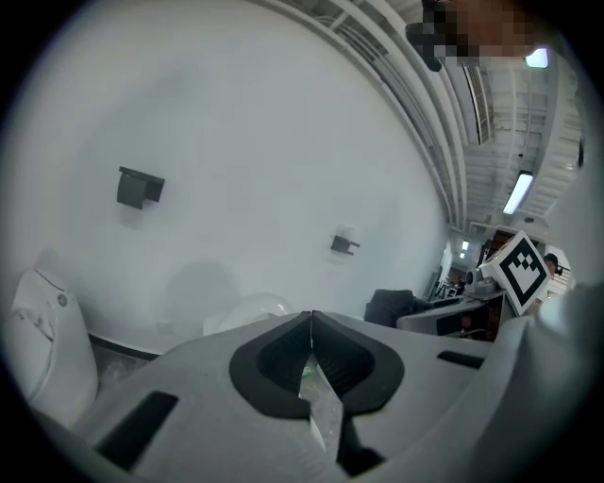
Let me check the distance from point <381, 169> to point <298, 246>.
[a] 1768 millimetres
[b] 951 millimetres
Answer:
b
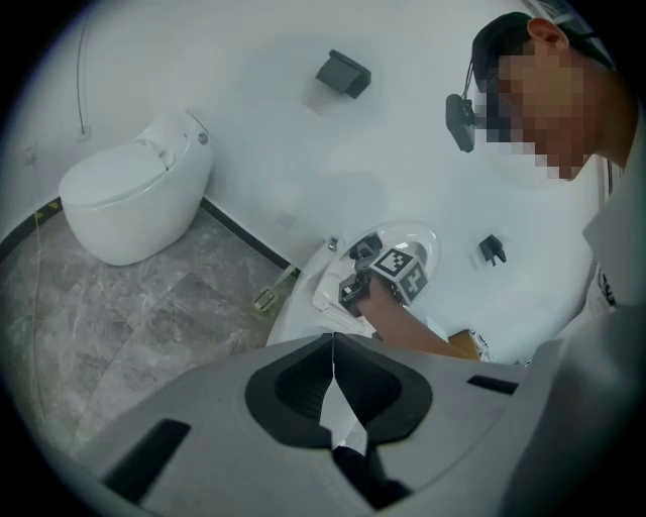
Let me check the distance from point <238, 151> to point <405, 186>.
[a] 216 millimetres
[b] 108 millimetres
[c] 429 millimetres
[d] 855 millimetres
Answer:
d
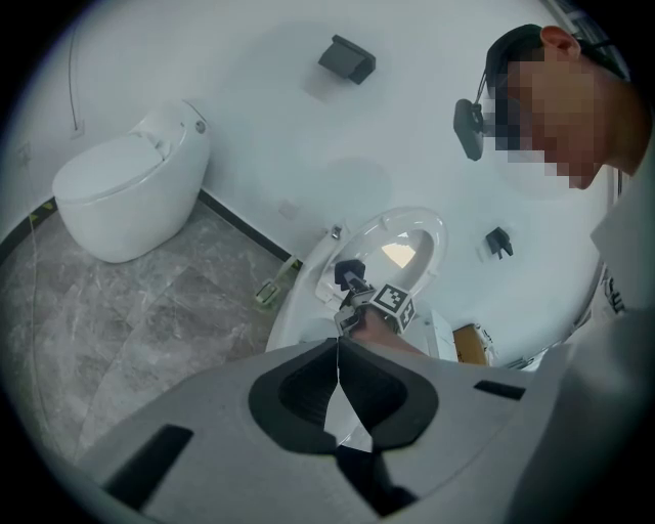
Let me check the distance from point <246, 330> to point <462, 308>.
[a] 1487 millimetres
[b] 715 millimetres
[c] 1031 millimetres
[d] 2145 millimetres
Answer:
a
